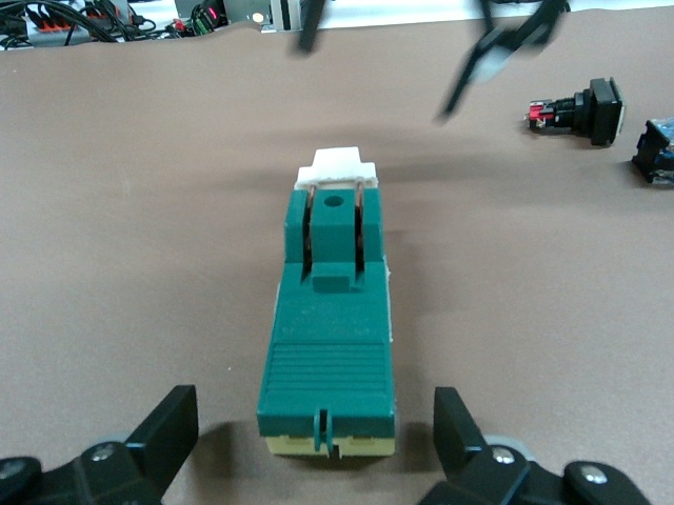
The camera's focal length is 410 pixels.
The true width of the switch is 4.3 cm.
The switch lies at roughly 14.7 cm from the camera.
